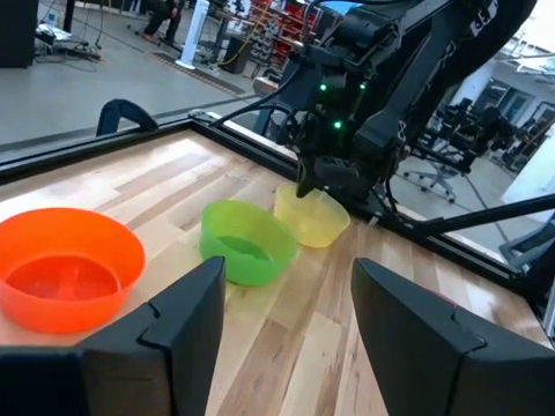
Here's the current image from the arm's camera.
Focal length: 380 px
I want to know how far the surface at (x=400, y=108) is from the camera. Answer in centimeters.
50.8 centimeters
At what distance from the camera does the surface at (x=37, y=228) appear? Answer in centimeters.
31.7 centimeters
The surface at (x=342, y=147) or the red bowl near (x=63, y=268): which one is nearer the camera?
the red bowl near (x=63, y=268)
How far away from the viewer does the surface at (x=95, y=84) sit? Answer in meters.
3.357 meters
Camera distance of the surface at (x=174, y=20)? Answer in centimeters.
548.3 centimeters
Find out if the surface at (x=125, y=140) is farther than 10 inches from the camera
yes
